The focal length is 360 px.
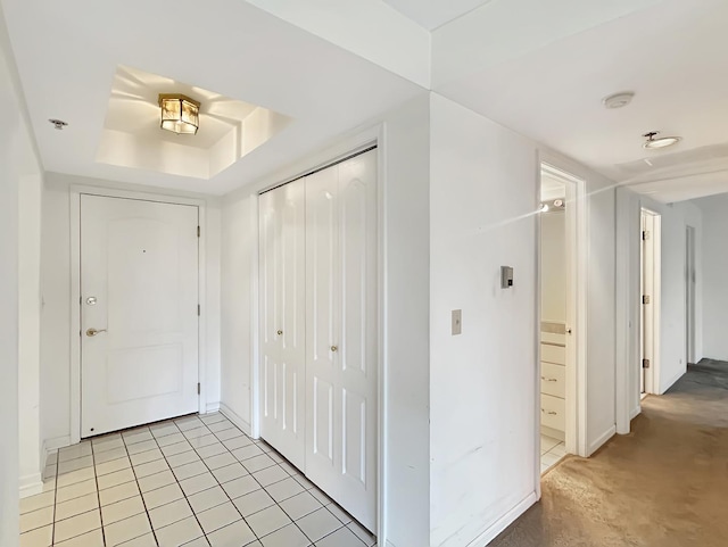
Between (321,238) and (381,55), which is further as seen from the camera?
(321,238)

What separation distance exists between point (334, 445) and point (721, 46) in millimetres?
2409

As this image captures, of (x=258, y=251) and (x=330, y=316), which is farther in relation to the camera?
(x=258, y=251)

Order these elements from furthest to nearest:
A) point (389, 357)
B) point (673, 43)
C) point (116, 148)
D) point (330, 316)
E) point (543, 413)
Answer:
point (543, 413) > point (116, 148) > point (330, 316) > point (389, 357) > point (673, 43)

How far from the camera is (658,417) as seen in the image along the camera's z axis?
11.3ft

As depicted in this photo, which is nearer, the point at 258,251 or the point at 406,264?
the point at 406,264

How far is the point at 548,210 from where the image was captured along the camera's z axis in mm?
3283

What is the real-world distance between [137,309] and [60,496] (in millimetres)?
1428

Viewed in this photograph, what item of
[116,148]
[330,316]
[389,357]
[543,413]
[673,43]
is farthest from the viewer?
[543,413]

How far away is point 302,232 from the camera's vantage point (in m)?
2.44

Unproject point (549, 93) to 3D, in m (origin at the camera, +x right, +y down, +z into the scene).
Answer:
(0.78, -0.75, 1.53)

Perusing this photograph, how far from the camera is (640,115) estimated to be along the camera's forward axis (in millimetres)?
1733

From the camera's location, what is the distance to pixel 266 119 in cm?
214

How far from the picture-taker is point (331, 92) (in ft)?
5.07

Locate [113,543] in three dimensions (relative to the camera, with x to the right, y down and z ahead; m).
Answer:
(-1.27, 1.37, 1.85)

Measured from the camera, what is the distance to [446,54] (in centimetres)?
144

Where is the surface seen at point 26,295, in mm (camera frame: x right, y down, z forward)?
(-2093, 134, 2260)

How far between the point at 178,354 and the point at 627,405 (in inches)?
160

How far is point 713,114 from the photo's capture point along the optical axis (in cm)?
173

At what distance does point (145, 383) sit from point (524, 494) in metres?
3.11

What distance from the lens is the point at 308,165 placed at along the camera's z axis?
7.65ft

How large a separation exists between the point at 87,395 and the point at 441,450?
297cm

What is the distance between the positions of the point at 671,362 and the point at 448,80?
16.2ft
